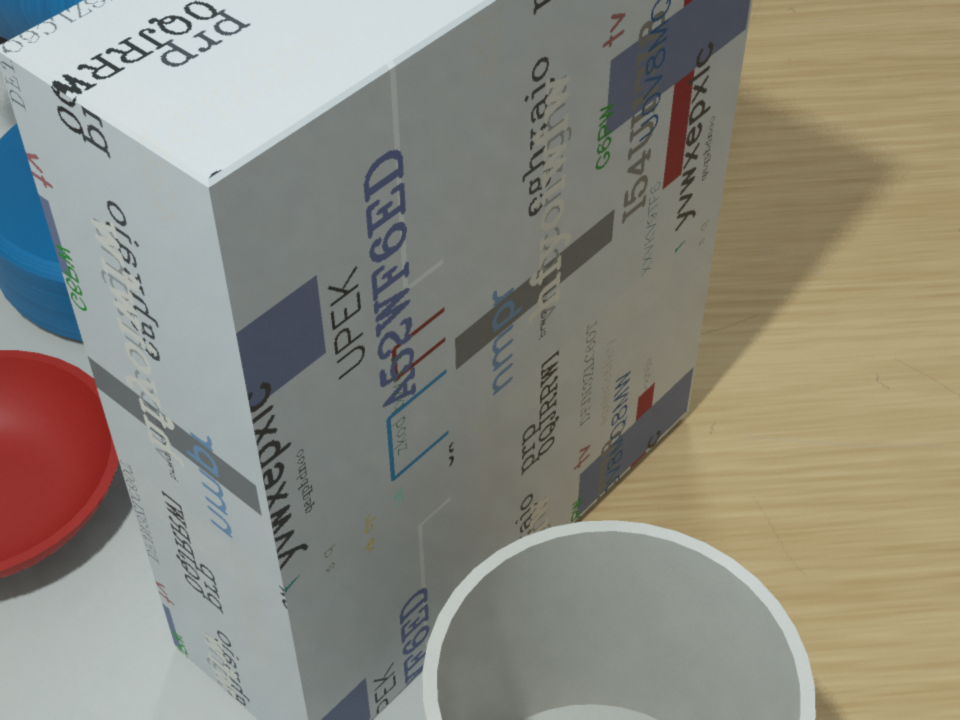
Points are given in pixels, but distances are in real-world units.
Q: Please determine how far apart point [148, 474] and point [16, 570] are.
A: My estimate is 91 mm.
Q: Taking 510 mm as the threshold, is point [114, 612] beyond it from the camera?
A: no
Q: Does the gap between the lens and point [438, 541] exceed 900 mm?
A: no
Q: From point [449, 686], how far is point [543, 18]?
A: Straight line: 150 mm.
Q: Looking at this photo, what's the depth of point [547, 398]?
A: Maybe 371 mm.
